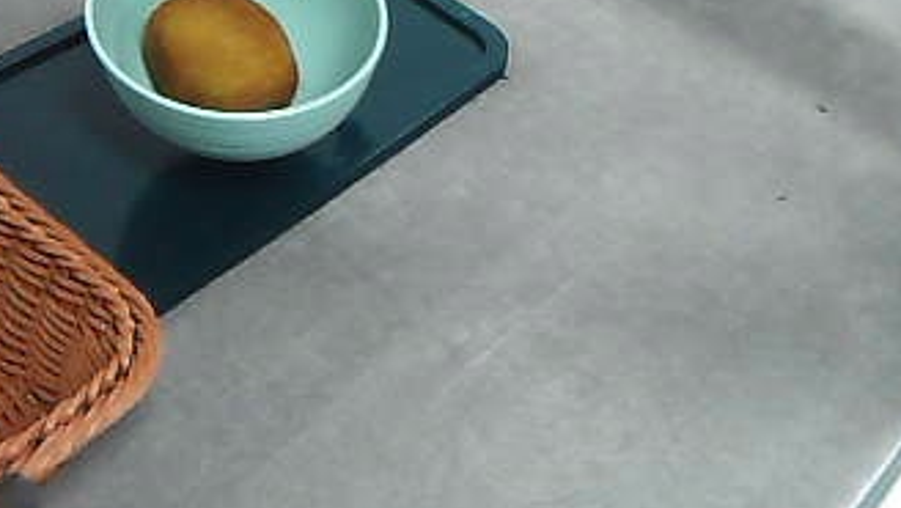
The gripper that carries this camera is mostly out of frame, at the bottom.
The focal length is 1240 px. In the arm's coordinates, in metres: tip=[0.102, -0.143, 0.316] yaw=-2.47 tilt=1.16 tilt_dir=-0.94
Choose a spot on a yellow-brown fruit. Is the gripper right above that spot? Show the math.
Yellow-brown fruit: pixel (221, 45)
Spot straight below the gripper: below the picture
Error right in the picture ≈ -0.103 m
Error up in the picture ≈ 0.367 m
Picture right, in the arm's axes = (cos(yaw), sin(yaw)) = (cos(-2.47), sin(-2.47)) = (-0.783, -0.622)
Picture up, in the arm's axes = (-sin(yaw), cos(yaw)) = (0.622, -0.783)
Move = error right * picture right + error up * picture up = -0.103 * (-0.783, -0.622) + 0.367 * (0.622, -0.783) = (0.309, -0.223) m
Target = tip + move = (0.102, -0.143) + (0.309, -0.223) = (0.411, -0.366) m
Distance to move = sqrt(0.309^2 + (-0.223)^2) = 0.381 m
Lined up (within 0.02 m)? 0.381 >= 0.02, so no
